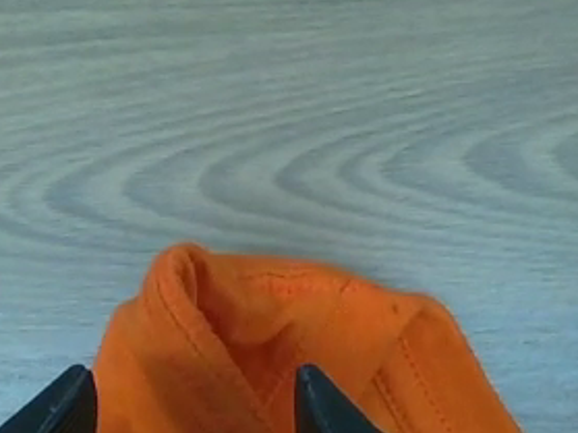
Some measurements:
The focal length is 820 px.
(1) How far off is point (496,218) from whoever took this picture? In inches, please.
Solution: about 8.1 inches
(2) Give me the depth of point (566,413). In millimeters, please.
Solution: about 200 millimeters
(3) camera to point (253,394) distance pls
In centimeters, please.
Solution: about 18.1 centimeters
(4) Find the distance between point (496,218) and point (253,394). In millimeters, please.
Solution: about 75 millimeters
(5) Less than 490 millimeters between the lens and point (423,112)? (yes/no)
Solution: yes
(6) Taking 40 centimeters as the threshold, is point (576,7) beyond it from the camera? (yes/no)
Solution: no
